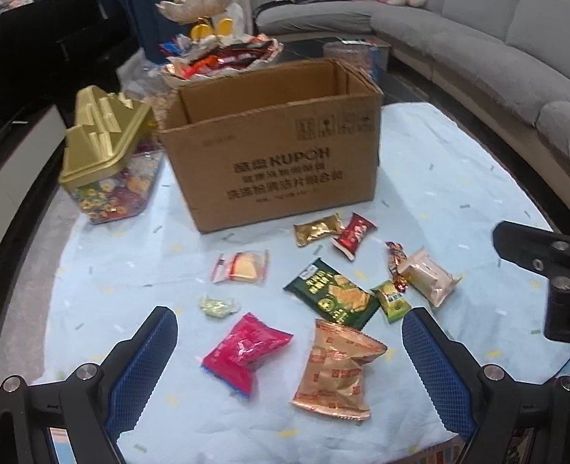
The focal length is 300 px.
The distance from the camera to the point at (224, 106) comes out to 0.401 metres.
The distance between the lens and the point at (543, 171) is 0.731 metres.
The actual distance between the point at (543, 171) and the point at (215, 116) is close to 1.028 metres.
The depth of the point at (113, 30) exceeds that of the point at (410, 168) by 1.299 metres.
